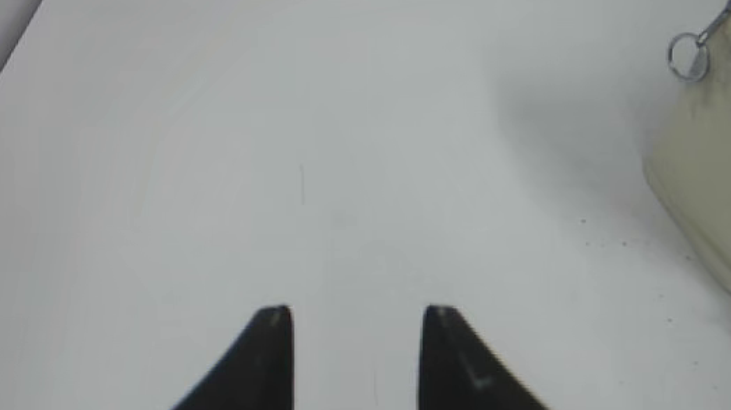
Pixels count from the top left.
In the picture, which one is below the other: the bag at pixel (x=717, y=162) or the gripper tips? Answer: the gripper tips
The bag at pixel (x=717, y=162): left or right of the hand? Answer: right
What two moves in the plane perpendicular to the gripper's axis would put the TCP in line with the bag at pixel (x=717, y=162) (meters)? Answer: right: 0.220 and down: 0.070
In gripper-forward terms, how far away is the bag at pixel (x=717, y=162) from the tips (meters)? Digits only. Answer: 0.286
